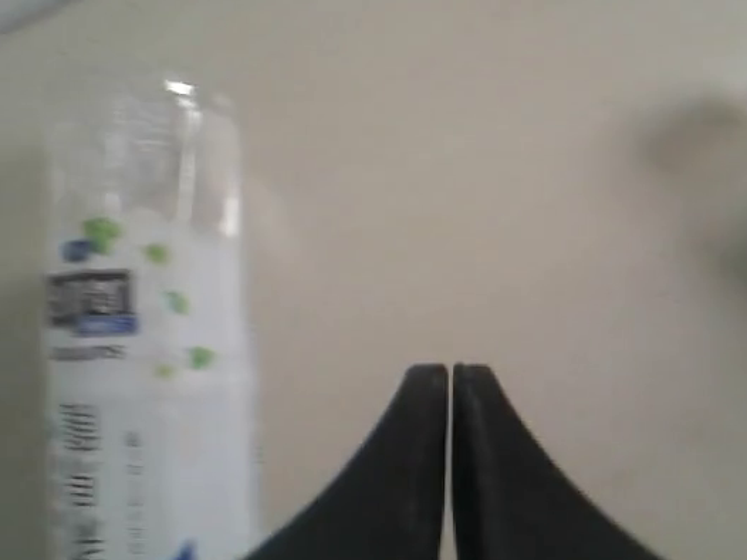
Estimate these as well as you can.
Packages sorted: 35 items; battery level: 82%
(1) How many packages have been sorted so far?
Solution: 35 items
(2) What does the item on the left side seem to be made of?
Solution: It seems to be made of shiny, partly clear plastic.
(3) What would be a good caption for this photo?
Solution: A blurry close-up of a printed white package on a beige surface, with dark gripper fingers at the bottom.
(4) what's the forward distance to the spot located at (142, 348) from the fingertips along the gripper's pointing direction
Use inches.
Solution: ~3.1 inches
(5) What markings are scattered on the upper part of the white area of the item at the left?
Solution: Green and blue spots
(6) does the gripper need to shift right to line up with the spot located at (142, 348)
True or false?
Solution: False
